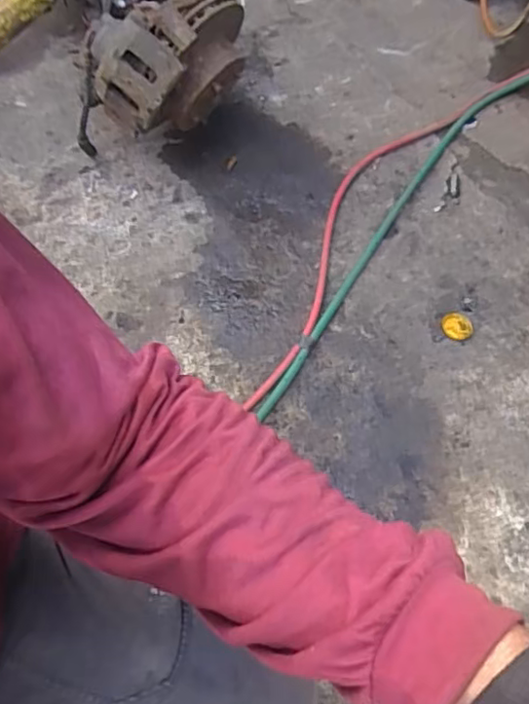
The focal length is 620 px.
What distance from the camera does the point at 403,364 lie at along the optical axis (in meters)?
1.02

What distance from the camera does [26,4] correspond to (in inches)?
42.15

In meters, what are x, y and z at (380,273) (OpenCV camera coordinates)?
(0.208, -0.141, 1.107)

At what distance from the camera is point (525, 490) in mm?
913

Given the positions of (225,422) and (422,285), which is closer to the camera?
(225,422)

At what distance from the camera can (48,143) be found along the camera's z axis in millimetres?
1205

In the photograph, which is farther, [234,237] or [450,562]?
[234,237]

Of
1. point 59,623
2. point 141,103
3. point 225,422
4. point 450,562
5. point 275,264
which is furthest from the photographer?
point 275,264

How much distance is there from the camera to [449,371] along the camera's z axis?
1.01 meters

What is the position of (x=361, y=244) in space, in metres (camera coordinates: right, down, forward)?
(0.179, -0.196, 1.136)

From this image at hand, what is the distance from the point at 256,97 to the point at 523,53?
0.61m

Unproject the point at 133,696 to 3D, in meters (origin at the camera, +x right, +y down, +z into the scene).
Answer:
(-0.099, 0.263, 0.460)

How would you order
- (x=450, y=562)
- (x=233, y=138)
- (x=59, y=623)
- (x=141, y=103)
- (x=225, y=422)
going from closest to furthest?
(x=450, y=562)
(x=225, y=422)
(x=59, y=623)
(x=141, y=103)
(x=233, y=138)

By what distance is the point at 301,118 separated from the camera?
1.27 m

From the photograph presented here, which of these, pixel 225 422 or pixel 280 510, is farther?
pixel 225 422

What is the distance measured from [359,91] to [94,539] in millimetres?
1204

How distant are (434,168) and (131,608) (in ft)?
3.36

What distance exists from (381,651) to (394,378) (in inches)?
30.10

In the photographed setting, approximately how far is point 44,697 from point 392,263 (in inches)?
34.76

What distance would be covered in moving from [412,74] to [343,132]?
0.767 ft

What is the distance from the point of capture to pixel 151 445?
0.33 m

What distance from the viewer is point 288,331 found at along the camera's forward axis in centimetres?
103.0

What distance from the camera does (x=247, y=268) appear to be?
1098 mm
